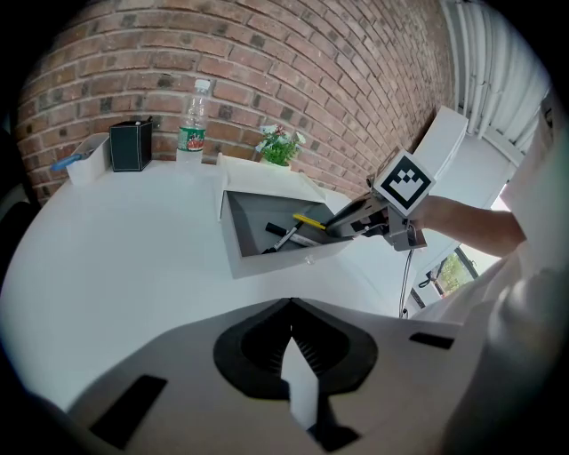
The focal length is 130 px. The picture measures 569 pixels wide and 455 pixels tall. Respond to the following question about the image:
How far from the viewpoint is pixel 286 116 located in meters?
0.385

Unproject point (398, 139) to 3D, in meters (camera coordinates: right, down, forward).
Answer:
(0.803, -0.654, 0.686)

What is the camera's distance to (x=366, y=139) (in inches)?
23.46

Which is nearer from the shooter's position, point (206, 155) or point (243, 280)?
point (243, 280)

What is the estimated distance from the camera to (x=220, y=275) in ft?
0.544

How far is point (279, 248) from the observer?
227mm

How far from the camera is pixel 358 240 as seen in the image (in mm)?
416

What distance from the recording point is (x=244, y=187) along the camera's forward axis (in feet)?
0.675

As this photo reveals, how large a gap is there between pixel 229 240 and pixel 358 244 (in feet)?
1.245

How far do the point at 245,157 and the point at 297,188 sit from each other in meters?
0.275

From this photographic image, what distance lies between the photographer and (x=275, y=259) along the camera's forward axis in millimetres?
168

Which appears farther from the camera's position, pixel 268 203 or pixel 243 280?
pixel 268 203

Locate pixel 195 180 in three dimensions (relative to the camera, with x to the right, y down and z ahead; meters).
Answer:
(-0.231, -0.123, 0.288)

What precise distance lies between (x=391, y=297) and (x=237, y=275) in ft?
1.221

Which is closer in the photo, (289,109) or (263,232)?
(263,232)

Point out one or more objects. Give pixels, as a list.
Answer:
- brick wall [266,63]

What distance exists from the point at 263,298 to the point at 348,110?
2.384 feet

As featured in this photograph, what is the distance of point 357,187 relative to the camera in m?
0.916
